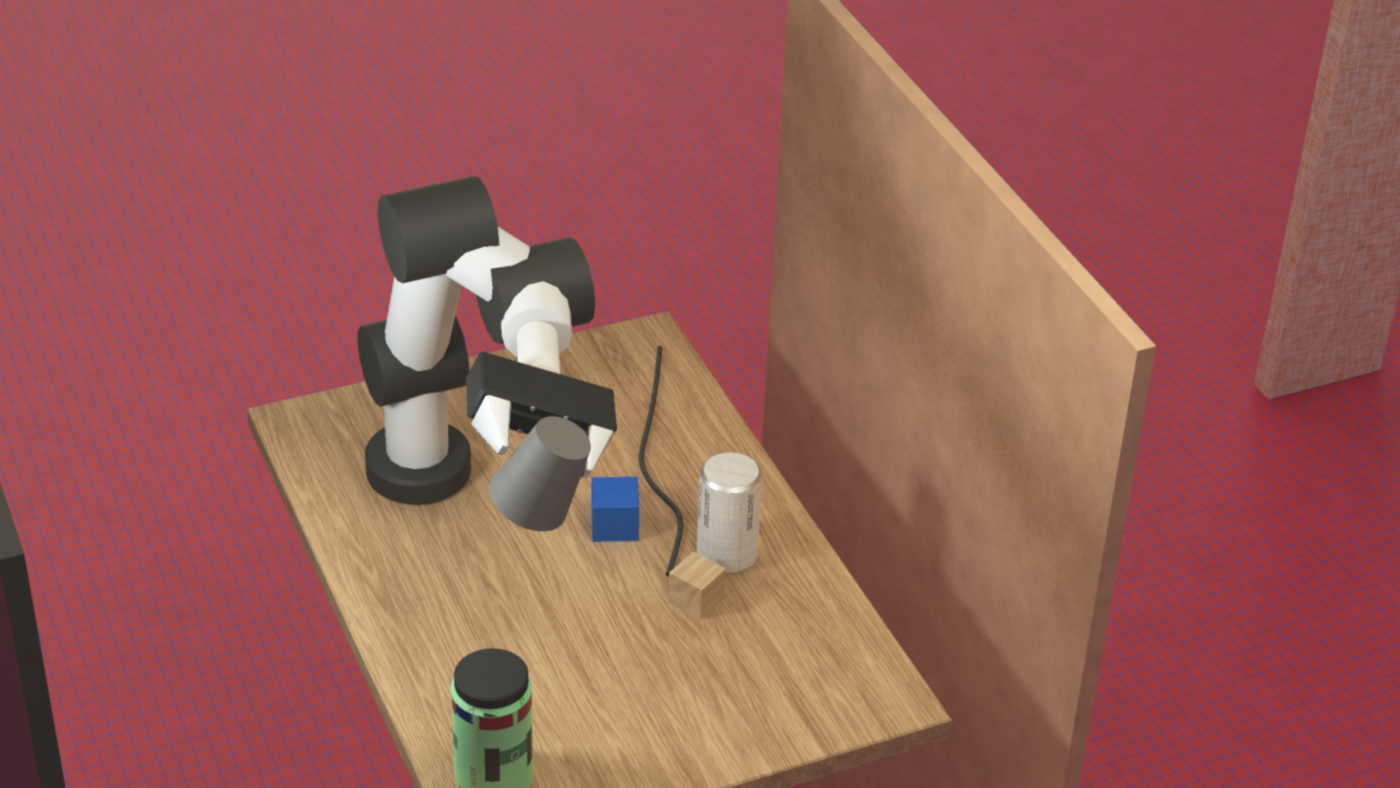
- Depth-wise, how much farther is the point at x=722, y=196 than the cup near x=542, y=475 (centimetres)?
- My estimate is 229 centimeters.
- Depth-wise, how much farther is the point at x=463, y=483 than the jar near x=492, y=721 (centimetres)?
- My estimate is 44 centimeters.
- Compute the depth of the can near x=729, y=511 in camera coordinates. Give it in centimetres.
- Somewhere near 275 centimeters.
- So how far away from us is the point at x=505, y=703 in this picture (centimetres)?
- Roughly 245 centimeters.
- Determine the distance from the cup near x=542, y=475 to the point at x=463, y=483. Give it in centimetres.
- About 51 centimeters.
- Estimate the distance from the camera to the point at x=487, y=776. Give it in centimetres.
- 251 centimeters or so.
